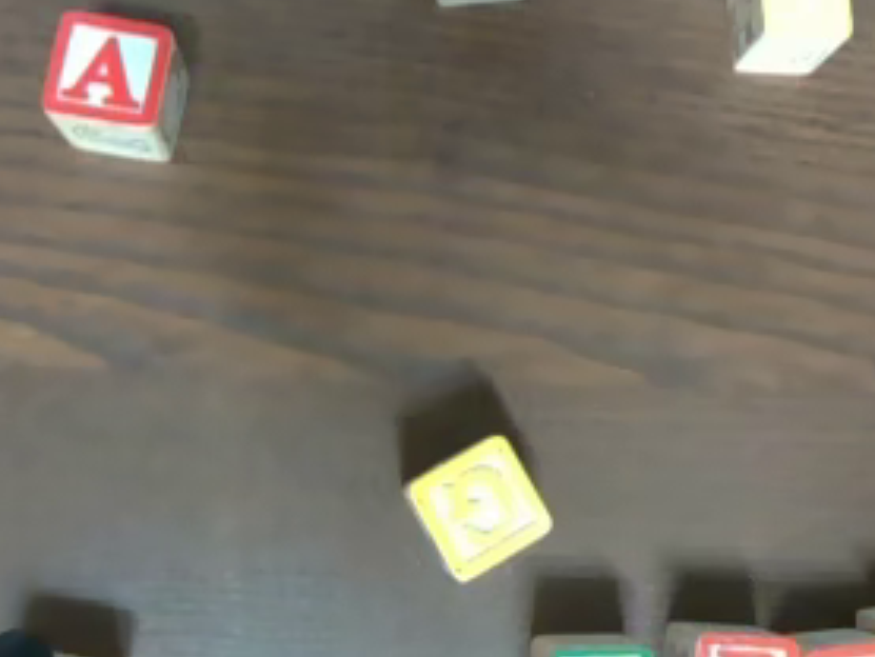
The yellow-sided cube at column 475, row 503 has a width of 0.031 m.
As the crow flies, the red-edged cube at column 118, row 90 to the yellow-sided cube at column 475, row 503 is 0.148 m.
